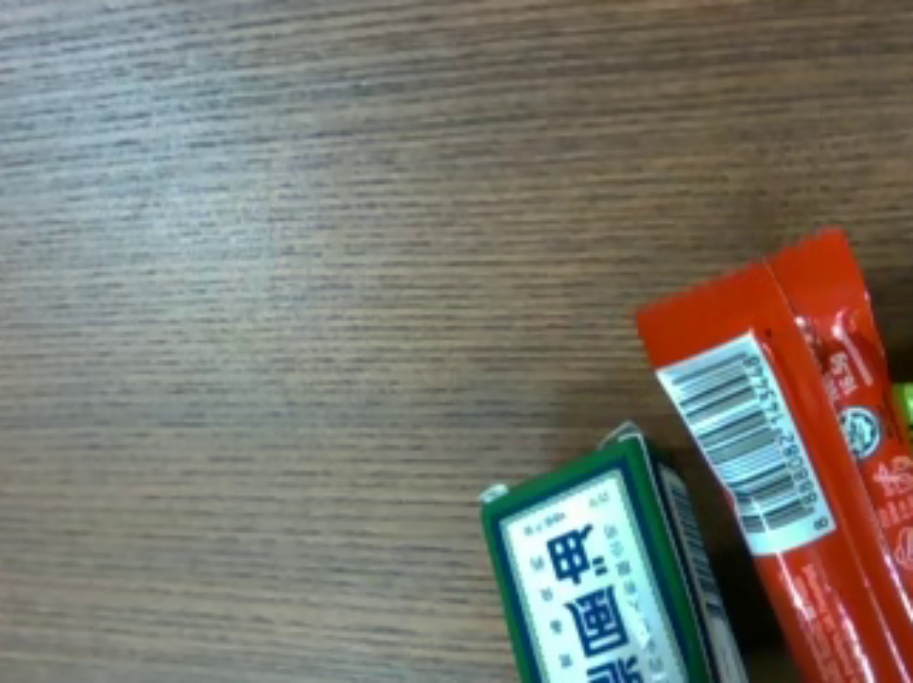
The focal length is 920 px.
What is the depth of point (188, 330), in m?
0.188
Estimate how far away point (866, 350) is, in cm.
14.1
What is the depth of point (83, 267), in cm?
18.9
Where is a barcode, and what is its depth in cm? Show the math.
Position in the image: (721, 386)
Endpoints: (705, 352), (794, 545)
Size in the image = sqrt((794 - 705)^2 + (545 - 352)^2) = 213 px
Physical size ≈ 3.3 cm
Distance from the camera = focal length * physical size / size in the image = 920 * 3.3 / 213 = 14.3 cm
